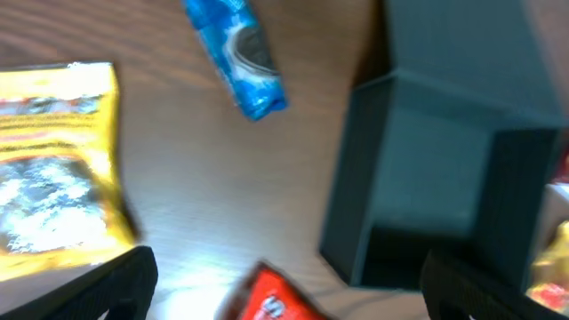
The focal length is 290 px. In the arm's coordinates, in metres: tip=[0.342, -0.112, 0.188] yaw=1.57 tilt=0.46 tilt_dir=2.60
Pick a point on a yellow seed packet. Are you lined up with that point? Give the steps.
Yellow seed packet: pixel (66, 230)
Going straight down, the gripper lands at: (236, 182)
Gap right in the picture ~ -0.136 m
Gap up in the picture ~ -0.031 m
Picture right, in the arm's axes = (cos(yaw), sin(yaw)) = (cos(1.57), sin(1.57)) = (0.001, 1.000)
Picture up, in the arm's axes = (-sin(yaw), cos(yaw)) = (-1.000, 0.001)
Move = gap right * picture right + gap up * picture up = -0.136 * (0.001, 1.000) + (-0.031) * (-1.000, 0.001) = (0.031, -0.136) m
Target = tip + move = (0.342, -0.112) + (0.031, -0.136) = (0.373, -0.248) m
Length of the move = sqrt(0.031**2 + (-0.136)**2) = 0.139 m
Lined up (within 0.02 m)? 0.139 >= 0.02, so no
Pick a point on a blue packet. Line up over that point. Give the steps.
Blue packet: pixel (224, 21)
Going straight down, the gripper lands at: (236, 182)
Gap right in the picture ~ -0.012 m
Gap up in the picture ~ 0.139 m
Picture right, in the arm's axes = (cos(yaw), sin(yaw)) = (cos(1.57), sin(1.57)) = (0.001, 1.000)
Picture up, in the arm's axes = (-sin(yaw), cos(yaw)) = (-1.000, 0.001)
Move = gap right * picture right + gap up * picture up = -0.012 * (0.001, 1.000) + 0.139 * (-1.000, 0.001) = (-0.139, -0.012) m
Target = tip + move = (0.342, -0.112) + (-0.139, -0.012) = (0.203, -0.124) m
Length of the move = sqrt((-0.139)**2 + (-0.012)**2) = 0.140 m
Lined up to begin with (within 0.02 m)? 0.140 >= 0.02, so no
